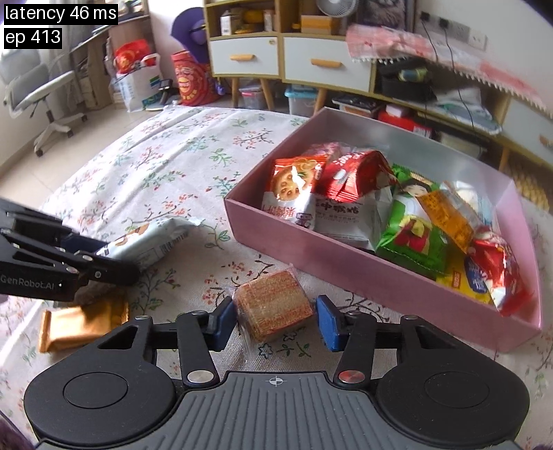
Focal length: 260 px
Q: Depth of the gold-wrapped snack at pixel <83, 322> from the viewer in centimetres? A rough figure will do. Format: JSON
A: {"value_cm": 15}
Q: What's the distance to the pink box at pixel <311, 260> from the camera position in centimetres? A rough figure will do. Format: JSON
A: {"value_cm": 17}
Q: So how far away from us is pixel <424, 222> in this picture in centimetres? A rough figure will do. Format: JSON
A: {"value_cm": 15}
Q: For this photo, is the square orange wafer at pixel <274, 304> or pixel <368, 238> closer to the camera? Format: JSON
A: {"value": "square orange wafer at pixel <274, 304>"}
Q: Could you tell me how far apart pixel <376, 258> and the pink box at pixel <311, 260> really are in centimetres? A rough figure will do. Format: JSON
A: {"value_cm": 5}
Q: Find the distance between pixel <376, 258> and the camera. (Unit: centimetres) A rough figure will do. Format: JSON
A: {"value_cm": 14}
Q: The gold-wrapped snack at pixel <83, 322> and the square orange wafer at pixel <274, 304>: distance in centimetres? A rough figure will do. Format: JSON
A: {"value_cm": 15}
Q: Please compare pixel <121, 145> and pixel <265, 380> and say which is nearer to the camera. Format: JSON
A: {"value": "pixel <265, 380>"}
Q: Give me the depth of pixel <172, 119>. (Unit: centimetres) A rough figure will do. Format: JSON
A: {"value_cm": 39}
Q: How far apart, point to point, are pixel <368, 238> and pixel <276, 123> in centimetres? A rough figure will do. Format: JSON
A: {"value_cm": 25}
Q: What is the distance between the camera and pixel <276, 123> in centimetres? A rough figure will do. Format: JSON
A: {"value_cm": 35}
